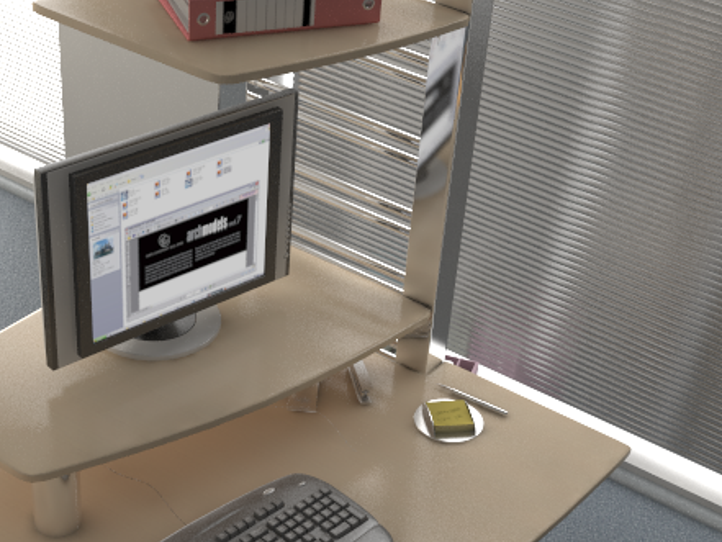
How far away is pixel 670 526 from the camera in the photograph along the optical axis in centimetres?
363

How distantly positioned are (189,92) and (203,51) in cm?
193

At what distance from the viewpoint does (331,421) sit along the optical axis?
270 centimetres

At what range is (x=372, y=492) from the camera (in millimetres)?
2534

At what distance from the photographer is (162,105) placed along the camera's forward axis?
4236 mm

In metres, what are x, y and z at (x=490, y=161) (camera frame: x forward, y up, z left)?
(3.71, 0.27, -0.33)

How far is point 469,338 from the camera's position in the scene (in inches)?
157

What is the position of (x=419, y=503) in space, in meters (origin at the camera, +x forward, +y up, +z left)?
(2.52, -0.41, -0.10)

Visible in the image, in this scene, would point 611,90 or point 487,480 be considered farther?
point 611,90

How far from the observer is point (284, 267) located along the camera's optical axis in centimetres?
272

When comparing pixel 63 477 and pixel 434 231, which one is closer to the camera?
pixel 63 477

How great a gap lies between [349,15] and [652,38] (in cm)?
117

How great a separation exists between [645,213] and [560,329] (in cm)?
44

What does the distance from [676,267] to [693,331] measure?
6.6 inches

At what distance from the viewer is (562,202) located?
11.9 ft

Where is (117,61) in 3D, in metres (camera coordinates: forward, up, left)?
(4.28, 0.61, 0.71)

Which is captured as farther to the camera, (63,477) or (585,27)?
(585,27)

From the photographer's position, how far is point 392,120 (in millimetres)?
3852

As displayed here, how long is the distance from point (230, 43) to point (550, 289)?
1.68 m

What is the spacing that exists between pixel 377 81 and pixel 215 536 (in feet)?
5.73

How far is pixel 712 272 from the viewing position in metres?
3.46

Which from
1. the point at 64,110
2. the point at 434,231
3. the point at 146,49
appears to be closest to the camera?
the point at 146,49

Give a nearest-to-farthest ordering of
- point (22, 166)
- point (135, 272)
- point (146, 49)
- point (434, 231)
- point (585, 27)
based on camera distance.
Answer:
point (146, 49) < point (135, 272) < point (434, 231) < point (585, 27) < point (22, 166)
